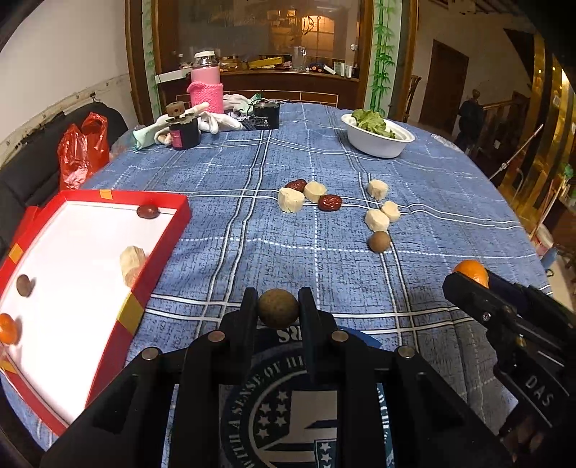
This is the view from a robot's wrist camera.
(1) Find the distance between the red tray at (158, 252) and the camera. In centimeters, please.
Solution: 17.4 cm
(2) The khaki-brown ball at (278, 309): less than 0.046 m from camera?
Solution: No
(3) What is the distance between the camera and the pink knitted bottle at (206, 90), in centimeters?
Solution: 40.3 cm
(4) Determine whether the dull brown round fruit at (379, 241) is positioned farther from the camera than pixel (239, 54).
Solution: No
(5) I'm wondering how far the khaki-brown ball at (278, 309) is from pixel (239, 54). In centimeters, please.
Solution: 149.5 cm
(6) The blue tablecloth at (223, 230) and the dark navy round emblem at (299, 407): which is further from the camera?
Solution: The blue tablecloth
